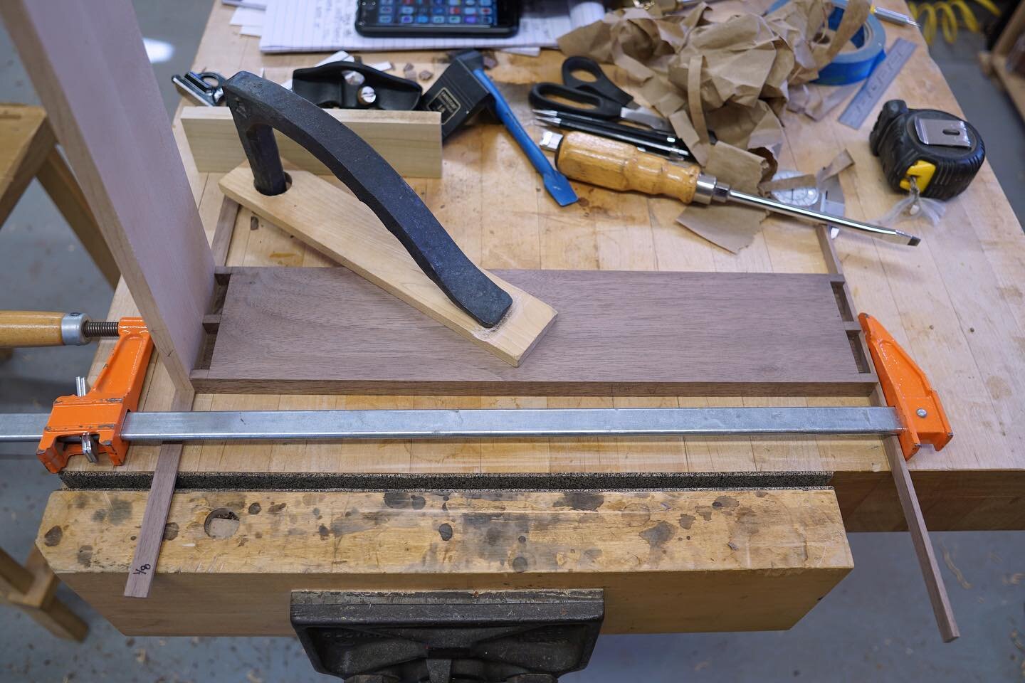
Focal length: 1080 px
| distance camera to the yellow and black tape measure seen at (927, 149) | 507 mm |
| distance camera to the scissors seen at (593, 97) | 550 mm |
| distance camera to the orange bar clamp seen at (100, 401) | 418 mm |
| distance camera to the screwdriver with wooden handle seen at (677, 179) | 503 mm |
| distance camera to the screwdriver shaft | 495 mm |
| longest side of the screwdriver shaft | 90 mm |
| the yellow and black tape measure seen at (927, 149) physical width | 54 mm |
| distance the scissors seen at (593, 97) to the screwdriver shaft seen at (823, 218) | 134 mm |
